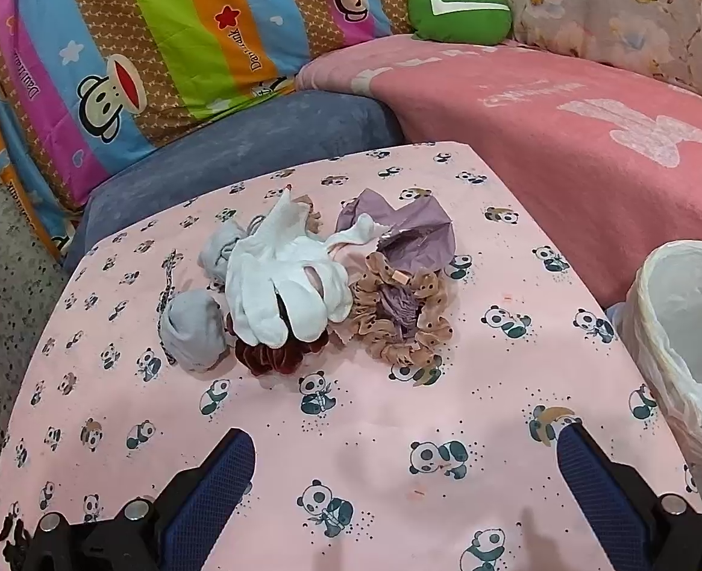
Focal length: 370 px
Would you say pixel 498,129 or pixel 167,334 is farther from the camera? pixel 498,129
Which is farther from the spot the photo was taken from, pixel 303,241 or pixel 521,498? pixel 303,241
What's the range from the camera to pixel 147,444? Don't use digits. two hundred forty-three millimetres
